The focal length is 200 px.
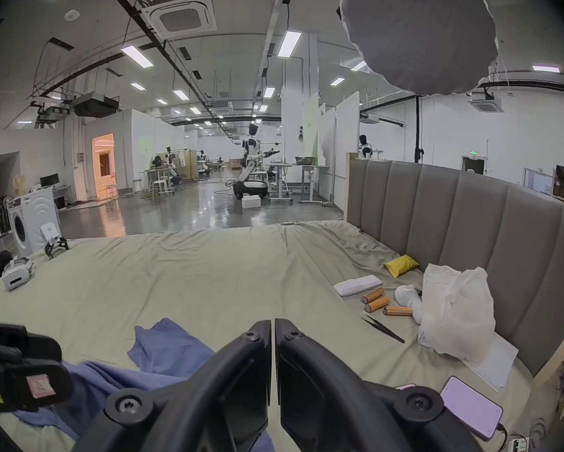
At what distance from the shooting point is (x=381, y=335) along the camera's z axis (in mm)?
363

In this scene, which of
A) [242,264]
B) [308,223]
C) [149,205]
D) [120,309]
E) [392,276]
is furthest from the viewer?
[149,205]

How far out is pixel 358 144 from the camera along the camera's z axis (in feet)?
7.760

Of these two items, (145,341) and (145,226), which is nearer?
(145,341)

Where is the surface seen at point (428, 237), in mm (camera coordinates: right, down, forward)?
(473, 31, 547)

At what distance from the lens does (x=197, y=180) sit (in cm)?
623.5

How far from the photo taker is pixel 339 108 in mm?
2864

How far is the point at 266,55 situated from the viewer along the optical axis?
4637mm

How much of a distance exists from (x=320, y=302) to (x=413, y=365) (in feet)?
0.892

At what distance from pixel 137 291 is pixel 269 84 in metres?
7.255

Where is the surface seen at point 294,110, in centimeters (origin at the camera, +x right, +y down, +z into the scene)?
(38.3, -333.2, 527.4)

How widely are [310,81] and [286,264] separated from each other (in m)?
6.287

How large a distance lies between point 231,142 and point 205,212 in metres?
4.152

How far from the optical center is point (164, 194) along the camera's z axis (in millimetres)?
4945

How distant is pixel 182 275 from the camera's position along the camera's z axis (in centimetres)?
57.7

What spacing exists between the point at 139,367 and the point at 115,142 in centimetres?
768.9

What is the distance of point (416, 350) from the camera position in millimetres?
307

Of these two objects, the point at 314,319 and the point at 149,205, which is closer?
the point at 314,319

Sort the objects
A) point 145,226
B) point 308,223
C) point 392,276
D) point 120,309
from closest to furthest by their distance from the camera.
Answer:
point 120,309 < point 392,276 < point 308,223 < point 145,226

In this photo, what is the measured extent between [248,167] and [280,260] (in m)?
3.581

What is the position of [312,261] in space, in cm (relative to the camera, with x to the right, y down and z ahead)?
(10.3, 12.0, 67.5)

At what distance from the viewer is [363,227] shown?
926mm

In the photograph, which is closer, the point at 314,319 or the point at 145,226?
the point at 314,319
